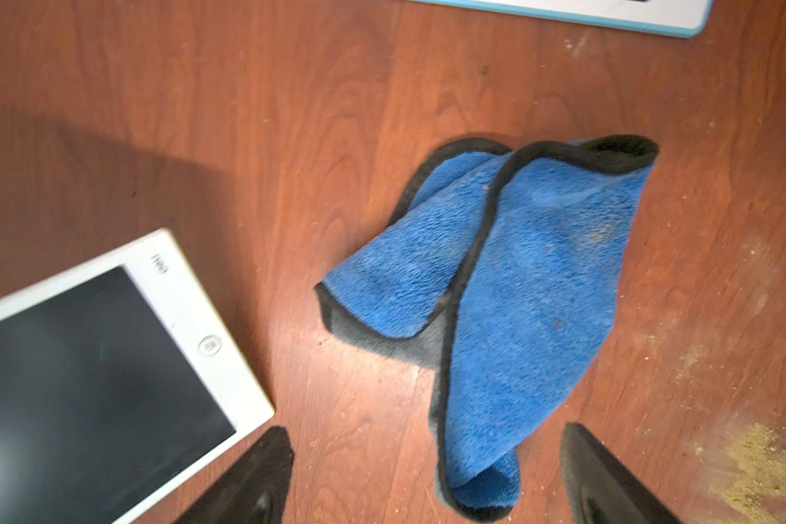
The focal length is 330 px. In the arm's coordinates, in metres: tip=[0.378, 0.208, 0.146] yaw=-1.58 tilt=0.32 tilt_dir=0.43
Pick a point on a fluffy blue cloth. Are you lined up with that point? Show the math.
Fluffy blue cloth: at (480, 293)
Going straight down, the gripper lands at: (459, 320)
Gap right in the image ≈ 0.012 m
Gap up in the image ≈ 0.016 m
Image right, in the arm's axes = (cos(yaw), sin(yaw)) = (cos(-1.58), sin(-1.58)) = (-0.009, -1.000)
Image up, in the arm's axes = (-sin(yaw), cos(yaw)) = (1.000, -0.009)
Move = gap right * image right + gap up * image up = 0.012 * (-0.009, -1.000) + 0.016 * (1.000, -0.009) = (0.016, -0.012) m
Goal = tip + move = (0.378, 0.208) + (0.016, -0.012) = (0.394, 0.196) m
Distance to move = sqrt(0.016^2 + (-0.012)^2) = 0.02000 m
Lined up (within 0.02 m)? 0.02000 >= 0.02, so no
